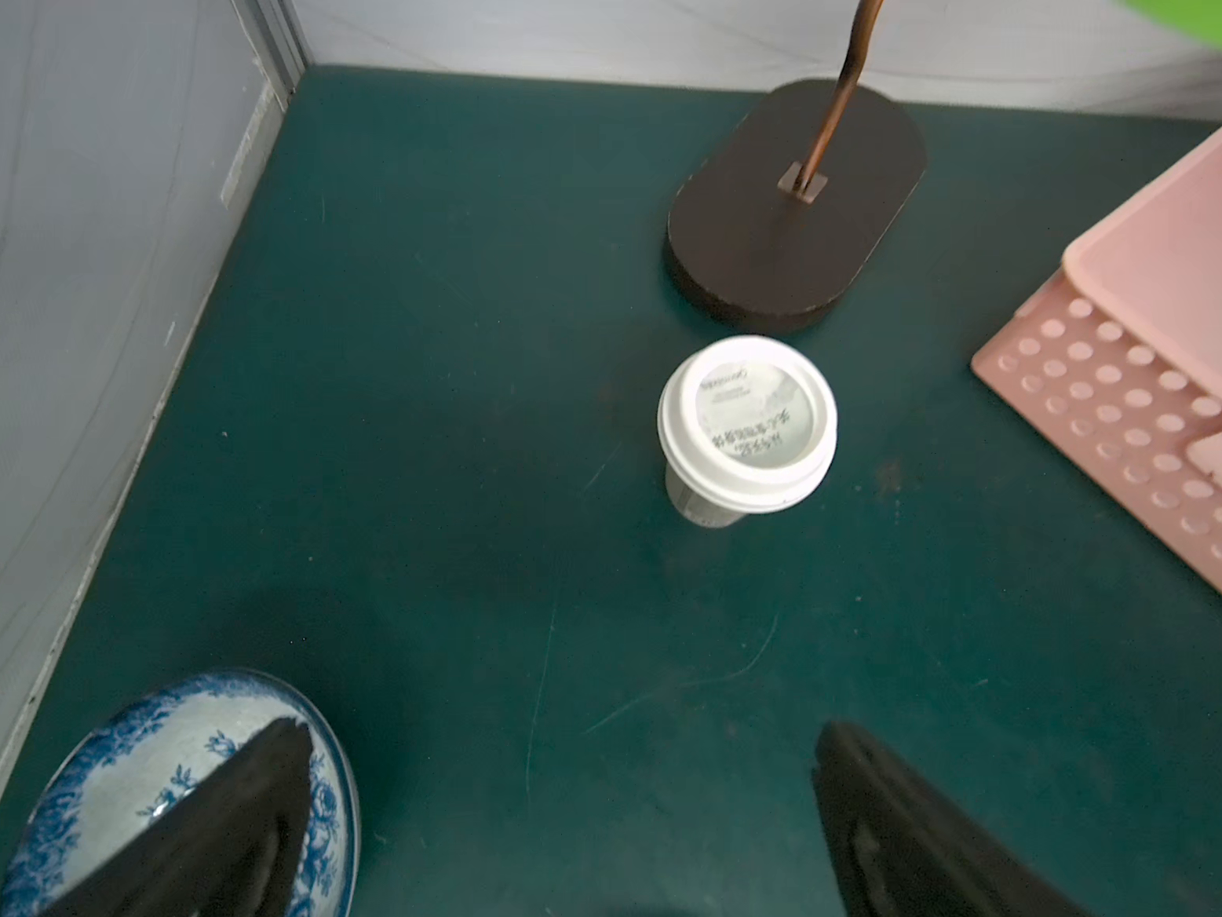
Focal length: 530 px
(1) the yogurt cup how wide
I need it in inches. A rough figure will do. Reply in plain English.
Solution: Width-wise, the yogurt cup comes in at 3 inches.
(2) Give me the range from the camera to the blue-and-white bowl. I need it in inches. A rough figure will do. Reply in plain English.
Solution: From the lens, the blue-and-white bowl is about 8 inches away.
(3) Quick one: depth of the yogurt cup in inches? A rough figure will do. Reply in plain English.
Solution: Looking through the camera, the yogurt cup is about 9 inches away.
